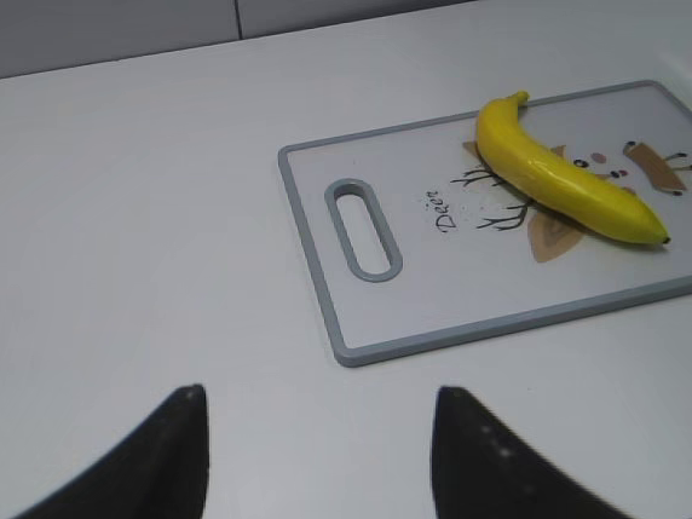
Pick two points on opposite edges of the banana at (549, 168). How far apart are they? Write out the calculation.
Physical size ≈ 15.8 cm
Edge pixels: (484, 107), (627, 241)
Size in the image = √((627 - 484)² + (241 - 107)²) = 196 px
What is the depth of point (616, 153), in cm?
49.7
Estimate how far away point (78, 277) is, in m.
0.444
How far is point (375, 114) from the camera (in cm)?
55.6
